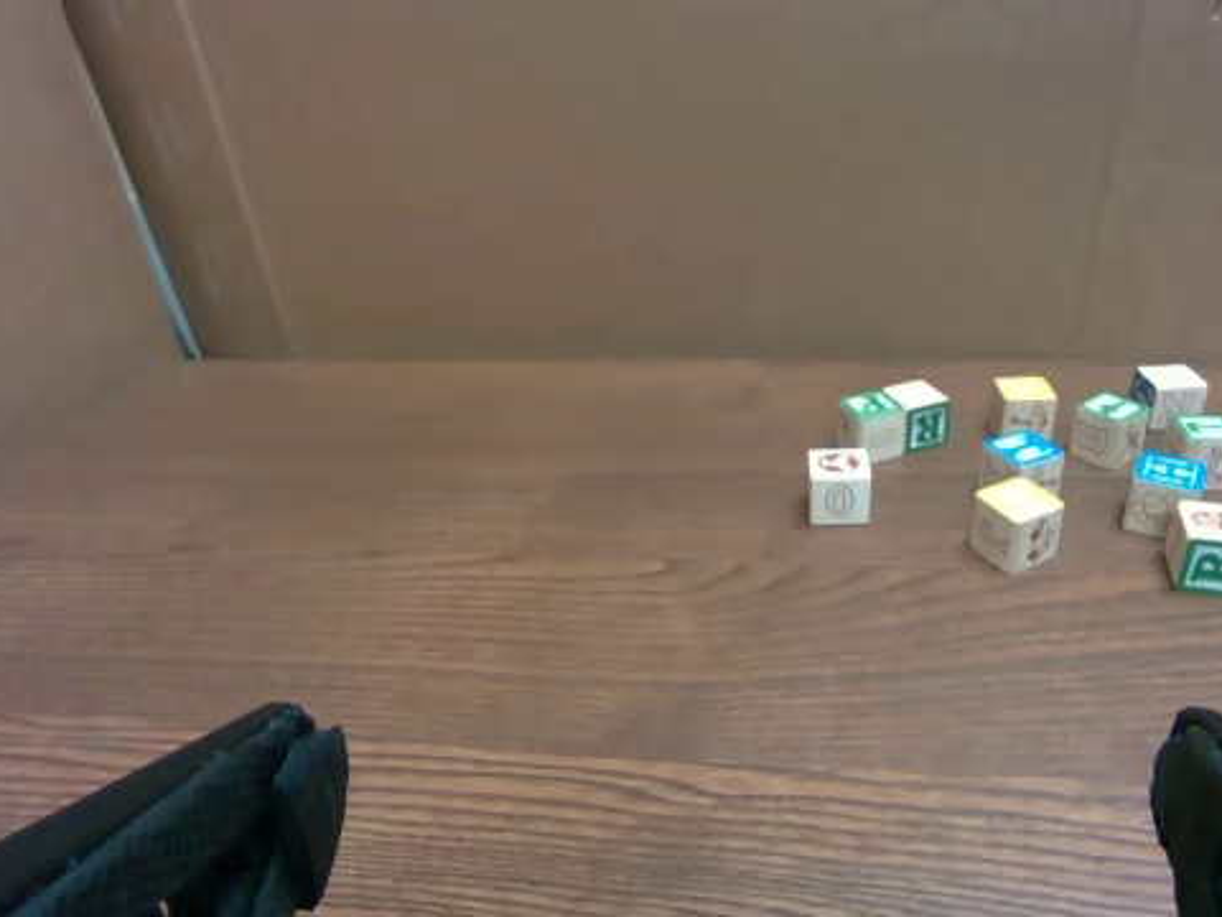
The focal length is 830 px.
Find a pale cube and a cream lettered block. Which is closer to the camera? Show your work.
Pale cube: pixel (838, 467), depth ≈ 42.2 cm
Cream lettered block: pixel (1014, 508), depth ≈ 38.0 cm
Compare the depths: 38.0 < 42.2
Answer: cream lettered block
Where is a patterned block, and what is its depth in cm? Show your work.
Location: (1111, 419)
Edges: (1097, 462), (1119, 397)
Apparent size = √((1119 - 1097)² + (462 - 397)²) = 69 px
Actual size ≈ 3.8 cm
Distance from the camera = focal length · actual size / apparent size = 830 · 3.8 / 69 = 45.7 cm
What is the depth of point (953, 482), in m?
0.46
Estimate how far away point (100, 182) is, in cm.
65.4
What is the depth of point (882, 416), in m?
0.47
